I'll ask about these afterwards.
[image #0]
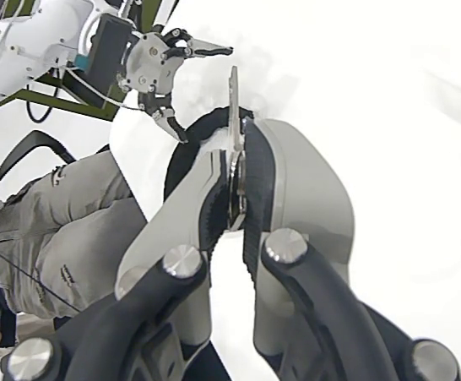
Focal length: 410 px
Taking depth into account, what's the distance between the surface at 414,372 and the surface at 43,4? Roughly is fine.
roughly 580 mm
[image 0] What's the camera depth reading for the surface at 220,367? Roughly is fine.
roughly 997 mm
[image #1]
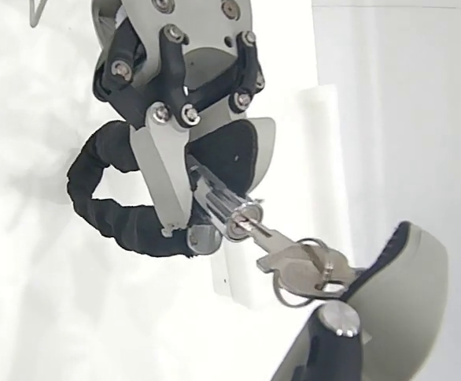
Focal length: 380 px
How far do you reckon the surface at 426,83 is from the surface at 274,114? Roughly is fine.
roughly 1233 mm
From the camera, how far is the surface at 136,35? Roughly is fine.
roughly 162 mm
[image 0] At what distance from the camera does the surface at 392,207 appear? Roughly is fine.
roughly 418 mm
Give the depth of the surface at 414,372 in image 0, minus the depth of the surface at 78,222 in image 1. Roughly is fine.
-342 mm
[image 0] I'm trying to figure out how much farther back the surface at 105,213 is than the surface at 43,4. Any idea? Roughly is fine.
roughly 441 mm
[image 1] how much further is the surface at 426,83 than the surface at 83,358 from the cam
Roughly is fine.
roughly 1095 mm
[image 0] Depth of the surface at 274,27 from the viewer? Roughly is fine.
roughly 552 mm
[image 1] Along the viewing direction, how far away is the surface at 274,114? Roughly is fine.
roughly 507 mm
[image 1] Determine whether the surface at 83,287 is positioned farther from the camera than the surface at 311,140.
no
